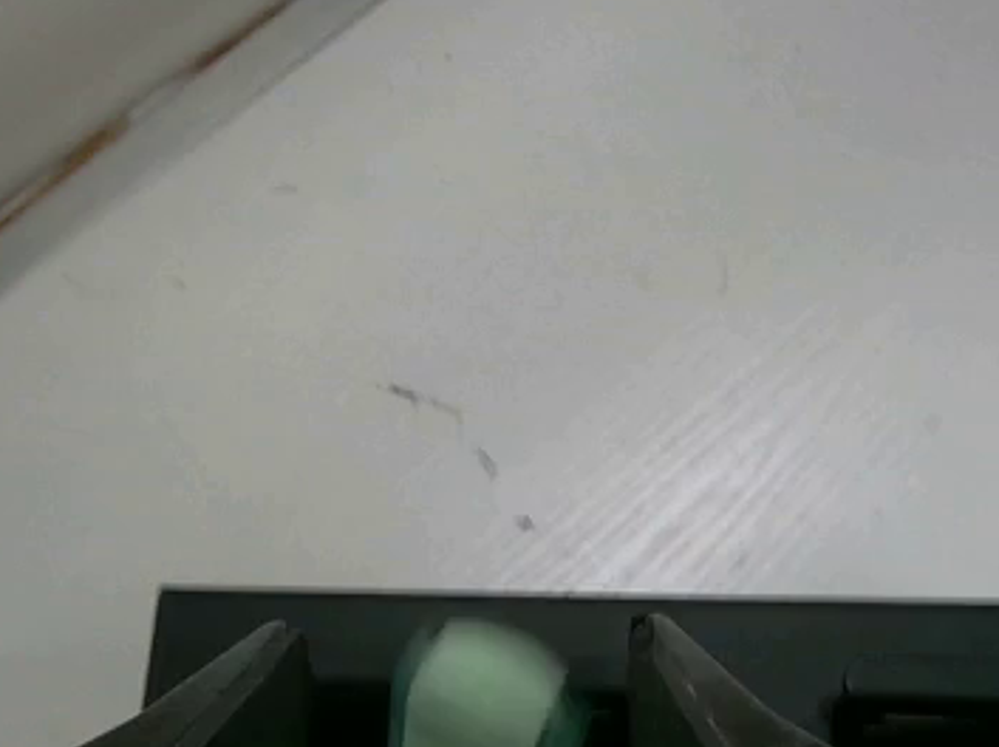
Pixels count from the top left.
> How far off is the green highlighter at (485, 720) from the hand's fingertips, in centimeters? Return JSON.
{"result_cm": 1.0}
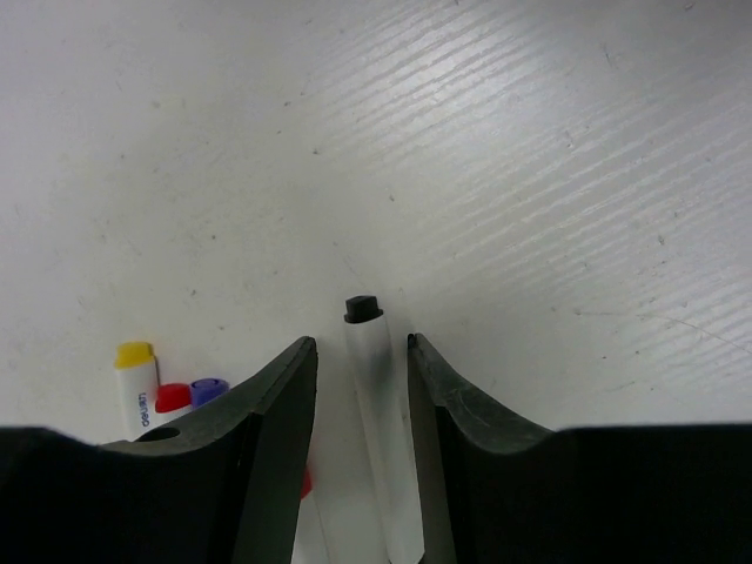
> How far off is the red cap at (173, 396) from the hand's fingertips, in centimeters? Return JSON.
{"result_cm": 7.1}
